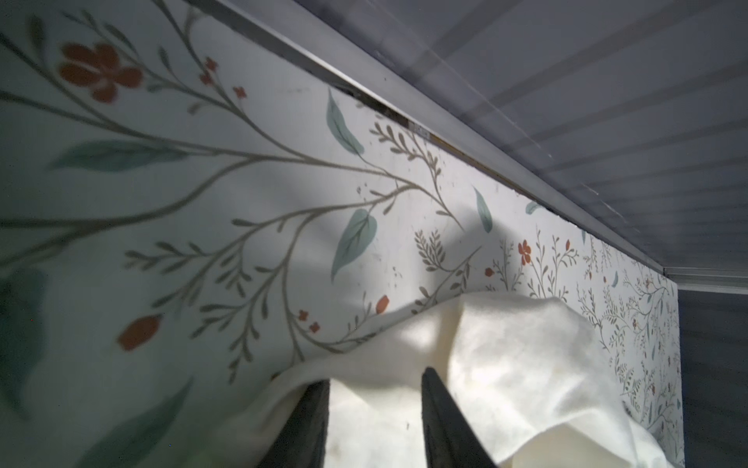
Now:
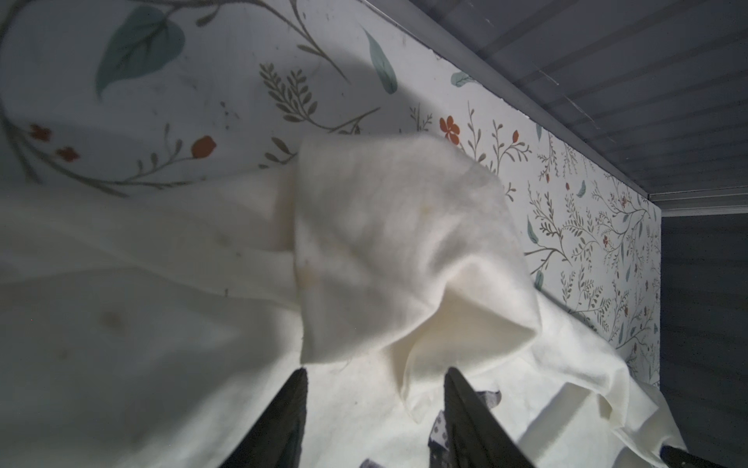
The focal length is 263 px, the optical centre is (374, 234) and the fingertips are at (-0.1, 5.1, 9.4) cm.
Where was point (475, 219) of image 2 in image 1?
[593, 377]
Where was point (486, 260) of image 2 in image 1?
[602, 412]
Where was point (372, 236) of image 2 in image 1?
[512, 382]
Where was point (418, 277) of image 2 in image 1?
[543, 415]
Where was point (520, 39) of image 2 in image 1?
[573, 167]
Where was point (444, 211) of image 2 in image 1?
[571, 371]
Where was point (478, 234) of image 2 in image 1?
[597, 391]
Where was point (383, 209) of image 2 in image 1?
[526, 366]
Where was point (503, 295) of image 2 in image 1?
[610, 435]
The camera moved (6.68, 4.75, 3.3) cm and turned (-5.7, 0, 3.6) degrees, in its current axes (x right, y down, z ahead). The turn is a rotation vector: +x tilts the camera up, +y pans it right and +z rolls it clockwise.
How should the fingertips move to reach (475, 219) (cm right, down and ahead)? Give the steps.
In image 1: (593, 377)
Lens distortion: small, but non-square pixels can throw off triangulation
Estimated depth: about 9.7 cm
Right of the camera = (x - centre x) * depth / focal length = (475 - 374) * 9.7 / 263 = 3.7 cm
Down from the camera = (y - centre y) * depth / focal length = (219 - 234) * 9.7 / 263 = -0.6 cm
From the fingertips = (right, down, depth) - fingertips = (3.7, -0.6, 9.7) - (-0.1, 5.1, 9.4) = (3.8, -5.7, 0.3) cm
Would closing now pinch that exact spot? no
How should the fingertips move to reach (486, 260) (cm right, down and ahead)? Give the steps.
In image 1: (602, 412)
Lens distortion: small
With the camera's turn undone = (602, 412) rotated by (5.7, 0, -3.6) degrees = (599, 363)
Parallax in x = 599 - 486 = 113 px
Pixels from centre = 599 - 374 = 225 px
Depth = (focal length * move right - pixels from centre * move ahead) / parallax = (263 * 6.68 - 225 * 3.3) / 113 = (1756.84 - 742.5) / 113 = 1014.34 / 113 = 9.0 cm
Right of the camera = (x - centre x) * depth / focal length = (486 - 374) * 9.0 / 263 = 3.8 cm
Down from the camera = (y - centre y) * depth / focal length = (260 - 234) * 9.0 / 263 = 0.9 cm
From the fingertips = (right, down, depth) - fingertips = (3.8, 0.9, 9.0) - (-0.1, 5.1, 9.4) = (3.9, -4.2, -0.4) cm
Would closing now pinch that exact spot? no
